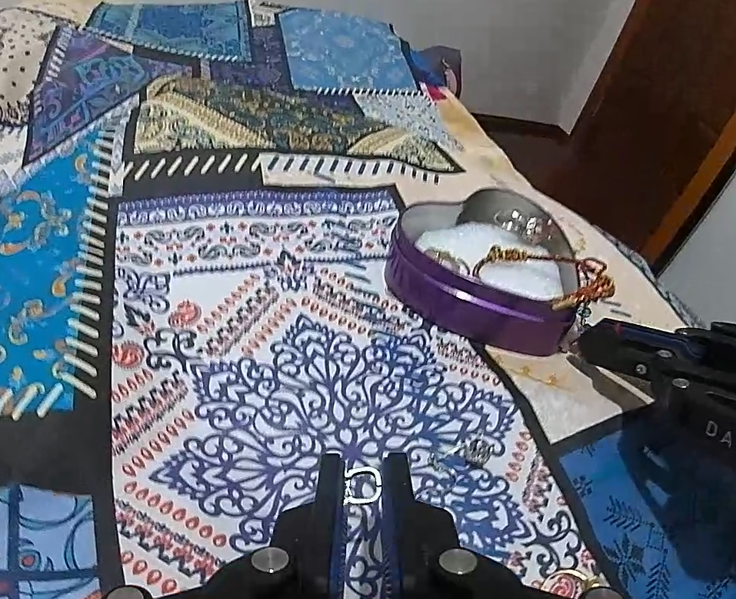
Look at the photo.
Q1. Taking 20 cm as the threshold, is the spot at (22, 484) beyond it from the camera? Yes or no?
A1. no

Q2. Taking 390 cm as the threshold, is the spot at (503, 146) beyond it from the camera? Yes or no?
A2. no

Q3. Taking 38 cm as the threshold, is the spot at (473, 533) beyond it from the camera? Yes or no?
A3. no

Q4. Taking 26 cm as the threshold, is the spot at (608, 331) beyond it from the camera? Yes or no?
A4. no

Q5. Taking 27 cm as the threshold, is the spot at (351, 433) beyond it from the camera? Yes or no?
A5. no

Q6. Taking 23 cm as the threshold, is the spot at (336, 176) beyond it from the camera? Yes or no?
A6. yes

